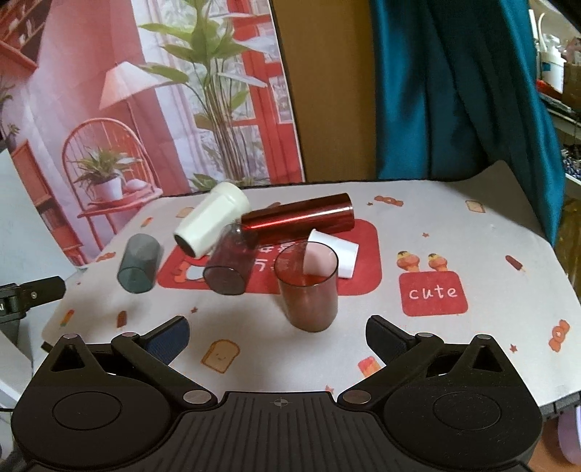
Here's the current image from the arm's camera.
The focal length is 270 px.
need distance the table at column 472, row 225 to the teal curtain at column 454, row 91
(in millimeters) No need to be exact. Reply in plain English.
Taking depth into account, the table at column 472, row 225 and the teal curtain at column 454, row 91 are 236 millimetres apart.

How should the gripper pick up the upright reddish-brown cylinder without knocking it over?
Close the jaws gently and evenly around its sides, then lift it straight up.

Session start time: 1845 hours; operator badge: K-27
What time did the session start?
1845 hours

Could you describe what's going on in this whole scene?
A black gripper reaches over a table with a white surface decorated with red and orange printed patterns. Several rounded or elongated objects in grey, white and reddish brown are grouped on it. Behind the table are a printed backdrop with plants and a hanging curtain.

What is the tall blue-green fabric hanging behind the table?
A curtain

